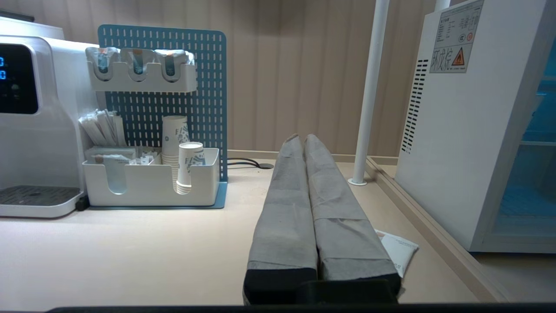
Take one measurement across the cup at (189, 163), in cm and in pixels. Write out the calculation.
Physical size ~ 5.6 cm
Edge pixels: (178, 163), (205, 164)
Apparent size = sqrt((205 - 178)**2 + (164 - 163)**2) = 27 px
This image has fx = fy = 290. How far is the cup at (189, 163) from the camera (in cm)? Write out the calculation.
Depth = focal length * physical size / apparent size = 290 * 5.6 / 27 = 60.1 cm
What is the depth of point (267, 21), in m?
0.89
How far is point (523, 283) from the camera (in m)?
0.47
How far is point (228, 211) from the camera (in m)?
0.64
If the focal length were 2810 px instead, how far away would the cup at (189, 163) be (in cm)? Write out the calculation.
Depth = focal length * physical size / apparent size = 2810 * 5.6 / 27 = 582.8 cm
